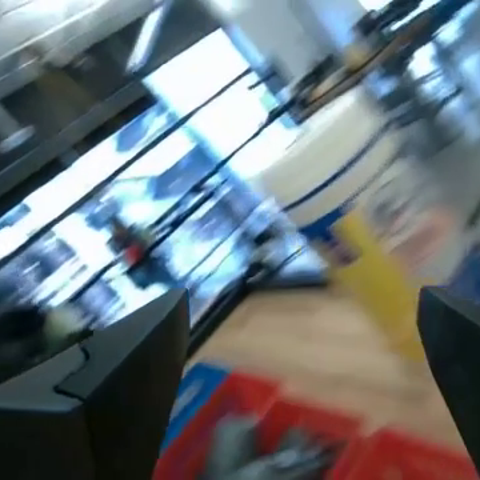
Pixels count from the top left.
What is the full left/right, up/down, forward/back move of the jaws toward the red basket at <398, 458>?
6.4 centimetres to the right / 15.5 centimetres down / 9.8 centimetres forward.

